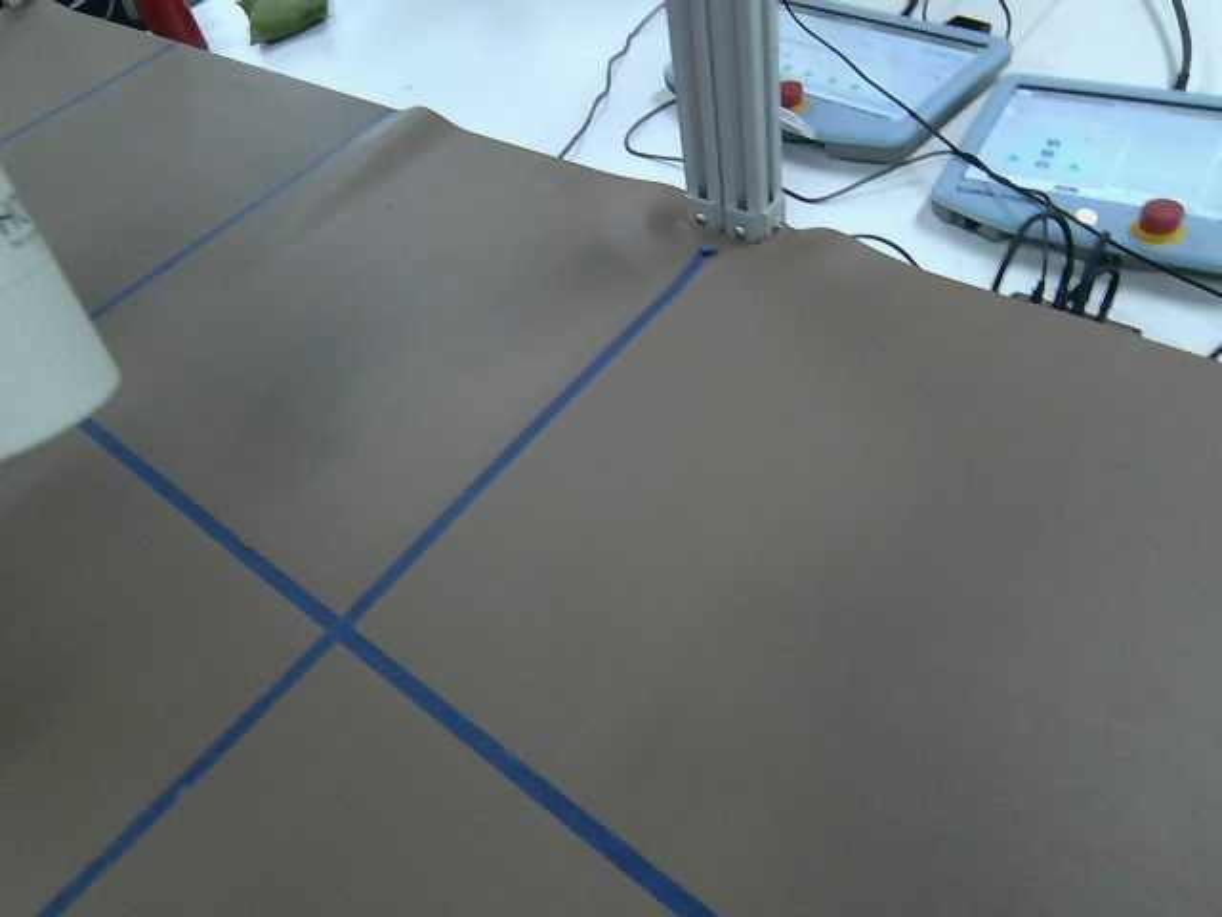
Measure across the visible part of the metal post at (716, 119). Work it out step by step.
True span ≈ 6.3 cm
Edge pixels: (681, 121), (778, 117)
Span in pixels = √((778 - 681)² + (121 - 117)²) = 97 px
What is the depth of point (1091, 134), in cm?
76.2
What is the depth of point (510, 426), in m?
0.545
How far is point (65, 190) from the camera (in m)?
0.847
